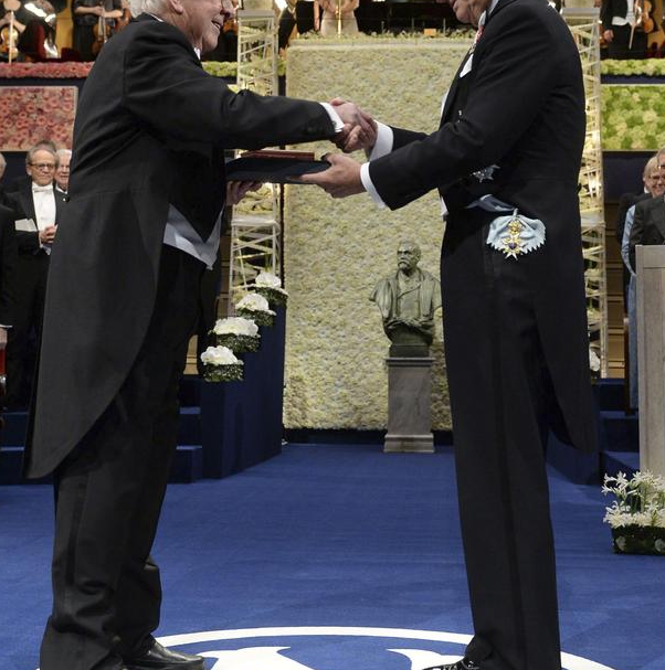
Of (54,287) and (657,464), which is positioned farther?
(657,464)

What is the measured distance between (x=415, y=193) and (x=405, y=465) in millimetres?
6484

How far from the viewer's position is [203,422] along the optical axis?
739 cm

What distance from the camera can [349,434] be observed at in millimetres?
11618

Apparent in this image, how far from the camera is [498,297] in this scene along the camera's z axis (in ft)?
7.75

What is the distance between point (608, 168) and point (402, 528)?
28.0ft

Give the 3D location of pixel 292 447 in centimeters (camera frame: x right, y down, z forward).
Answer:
(-38, 106, 1075)

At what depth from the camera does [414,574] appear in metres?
3.93

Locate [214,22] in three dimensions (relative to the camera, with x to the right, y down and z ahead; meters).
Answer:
(-0.26, -0.69, 2.55)

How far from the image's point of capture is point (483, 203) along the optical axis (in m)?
2.37

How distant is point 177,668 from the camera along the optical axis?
255cm

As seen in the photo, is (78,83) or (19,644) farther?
(78,83)

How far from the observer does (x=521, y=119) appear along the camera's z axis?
233cm

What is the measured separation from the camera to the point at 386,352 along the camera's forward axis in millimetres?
11909

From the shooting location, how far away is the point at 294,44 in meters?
12.7

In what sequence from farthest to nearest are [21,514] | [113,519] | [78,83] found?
[78,83] → [21,514] → [113,519]

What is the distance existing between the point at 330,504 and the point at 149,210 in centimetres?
383

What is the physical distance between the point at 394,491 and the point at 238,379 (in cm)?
152

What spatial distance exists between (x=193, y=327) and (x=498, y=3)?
3.20 feet

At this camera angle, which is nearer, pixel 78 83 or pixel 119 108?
pixel 119 108

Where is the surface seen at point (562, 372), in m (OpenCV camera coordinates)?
(0.48, 0.08, 2.37)

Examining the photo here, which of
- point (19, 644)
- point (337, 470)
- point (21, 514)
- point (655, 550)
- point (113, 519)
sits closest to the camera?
point (113, 519)

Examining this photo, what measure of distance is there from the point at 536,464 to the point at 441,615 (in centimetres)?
107
